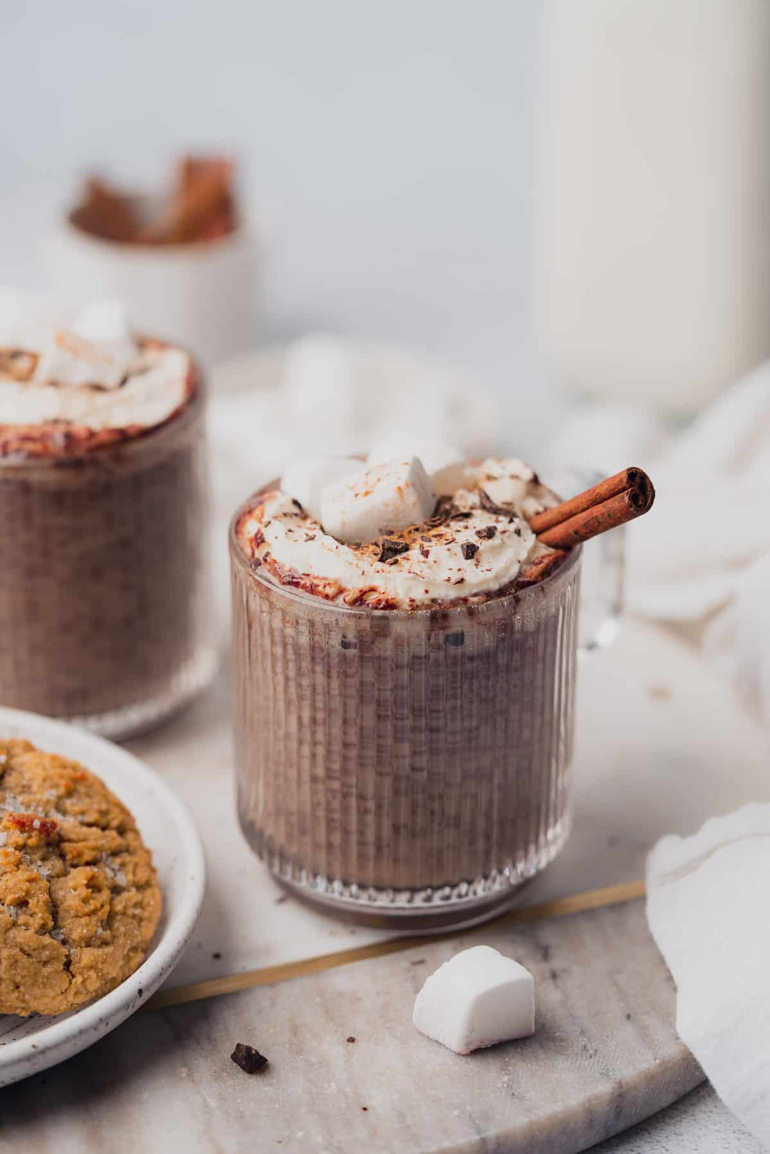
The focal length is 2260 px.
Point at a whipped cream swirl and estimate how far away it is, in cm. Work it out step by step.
Pixel: (410, 555)
Endpoints: (253, 562), (532, 532)
Span in the image = √((532 - 253)² + (562 - 532)²) = 281 px
Real span ≈ 6.1 cm
Depth = focal length · real span / span in the image = 2260 · 6.1 / 281 = 49.1 cm
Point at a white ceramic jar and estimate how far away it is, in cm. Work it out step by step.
Pixel: (166, 285)
Endpoints: (44, 255), (256, 306)
Span in the image = √((256 - 44)² + (306 - 255)²) = 218 px
Real span ≈ 8.1 cm
Depth = focal length · real span / span in the image = 2260 · 8.1 / 218 = 84.0 cm
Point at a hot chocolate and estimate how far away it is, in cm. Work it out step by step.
Pixel: (404, 696)
Endpoints: (404, 464), (404, 924)
Span in the image = 924 - 464 = 460 px
Real span ≈ 10.2 cm
Depth = focal length · real span / span in the image = 2260 · 10.2 / 460 = 50.1 cm
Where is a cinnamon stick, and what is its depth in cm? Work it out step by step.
Pixel: (596, 498)
Endpoints: (530, 524), (649, 478)
Span in the image = √((649 - 530)² + (524 - 478)²) = 128 px
Real span ≈ 2.8 cm
Depth = focal length · real span / span in the image = 2260 · 2.8 / 128 = 49.4 cm
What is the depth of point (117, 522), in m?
0.563
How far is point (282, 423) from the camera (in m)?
0.740
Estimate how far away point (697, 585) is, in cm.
64.3
